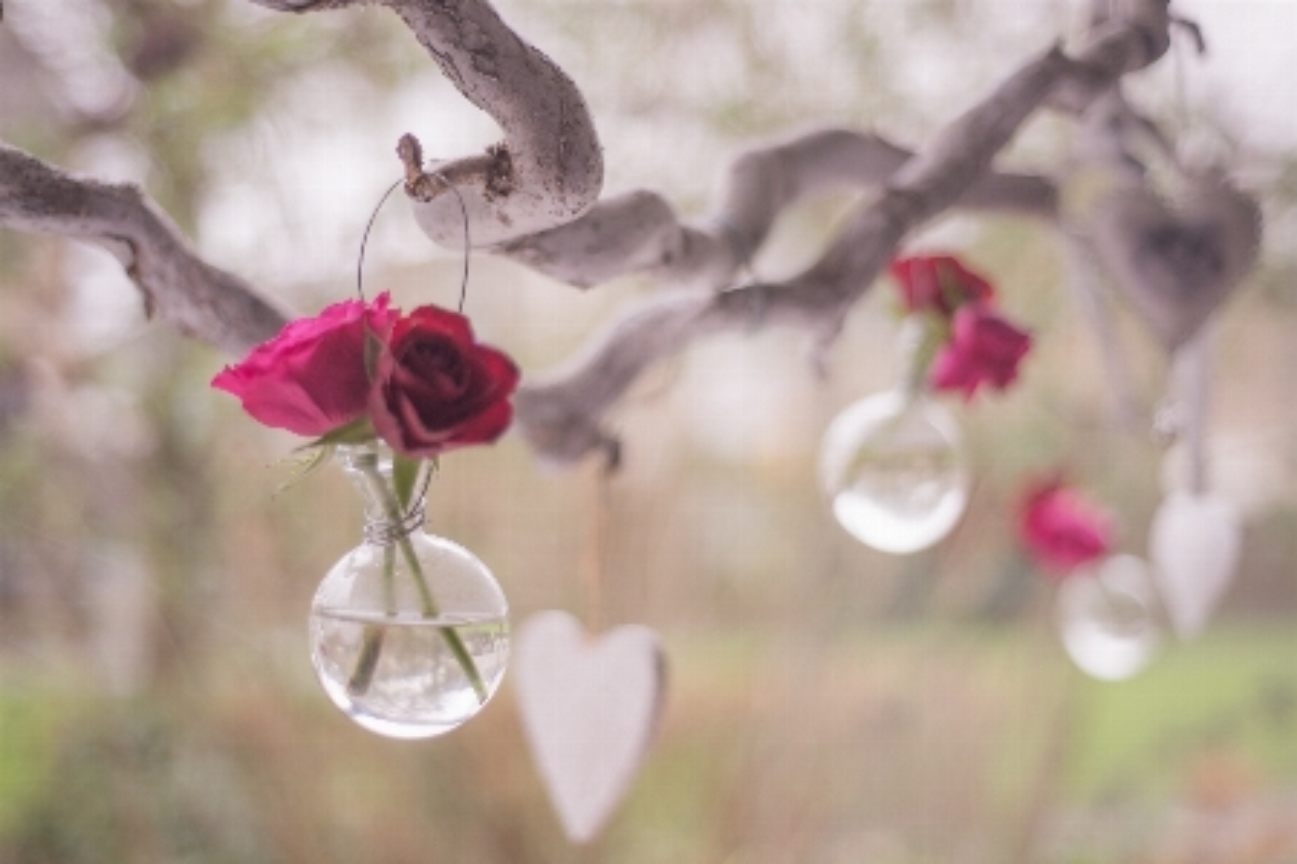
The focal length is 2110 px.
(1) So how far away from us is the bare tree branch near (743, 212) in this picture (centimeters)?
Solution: Approximately 99.1 cm
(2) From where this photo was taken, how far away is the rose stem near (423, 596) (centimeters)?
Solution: Approximately 77.7 cm
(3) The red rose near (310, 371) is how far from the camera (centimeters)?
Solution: Approximately 72.6 cm
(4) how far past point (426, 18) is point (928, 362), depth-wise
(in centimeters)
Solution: Approximately 47.1 cm
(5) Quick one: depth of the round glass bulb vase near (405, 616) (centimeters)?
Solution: Approximately 77.2 cm
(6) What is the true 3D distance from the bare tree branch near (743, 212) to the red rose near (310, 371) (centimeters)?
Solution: Approximately 32.0 cm
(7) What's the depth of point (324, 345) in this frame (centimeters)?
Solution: Approximately 73.1 cm
